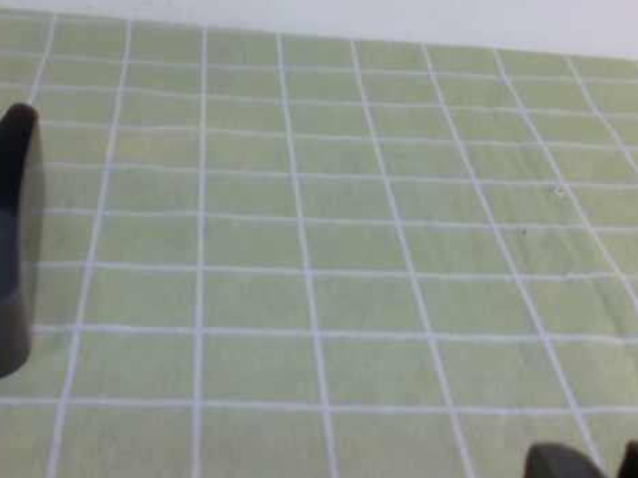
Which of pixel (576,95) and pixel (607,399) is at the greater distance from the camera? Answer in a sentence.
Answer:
It's pixel (576,95).
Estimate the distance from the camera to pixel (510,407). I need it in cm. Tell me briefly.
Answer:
About 35.2 centimetres.
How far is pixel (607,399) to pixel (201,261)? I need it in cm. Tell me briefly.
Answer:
Just about 19.1 centimetres.
